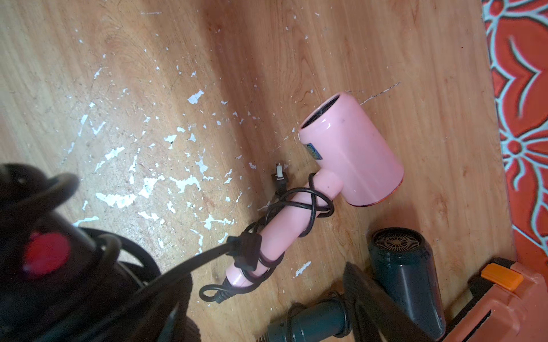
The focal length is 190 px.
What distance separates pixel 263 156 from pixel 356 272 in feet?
0.59

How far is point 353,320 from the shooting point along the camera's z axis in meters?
0.09

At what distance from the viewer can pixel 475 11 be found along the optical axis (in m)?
0.32

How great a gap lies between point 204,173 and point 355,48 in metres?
0.26

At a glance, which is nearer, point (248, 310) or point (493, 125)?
point (248, 310)

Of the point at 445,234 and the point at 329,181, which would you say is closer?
the point at 329,181

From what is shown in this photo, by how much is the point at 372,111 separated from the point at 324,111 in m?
0.13

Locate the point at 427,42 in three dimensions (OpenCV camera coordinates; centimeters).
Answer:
(24.9, -18.1, 29.8)

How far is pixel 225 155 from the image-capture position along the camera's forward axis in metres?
0.24

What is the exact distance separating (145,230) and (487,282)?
548 millimetres

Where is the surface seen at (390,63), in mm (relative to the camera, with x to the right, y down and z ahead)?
(183, -143, 285)

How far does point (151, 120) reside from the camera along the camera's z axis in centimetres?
21.8

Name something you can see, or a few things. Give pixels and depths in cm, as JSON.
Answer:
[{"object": "pink dryer", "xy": [349, 148], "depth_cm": 20.2}, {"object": "dark teal dryer", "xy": [400, 266], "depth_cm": 23.8}]

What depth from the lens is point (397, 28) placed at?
0.933 feet

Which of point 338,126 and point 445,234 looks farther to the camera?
point 445,234

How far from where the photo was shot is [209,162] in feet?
0.77

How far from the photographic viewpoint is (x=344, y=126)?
19.6cm

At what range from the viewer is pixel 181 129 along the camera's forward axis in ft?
0.74
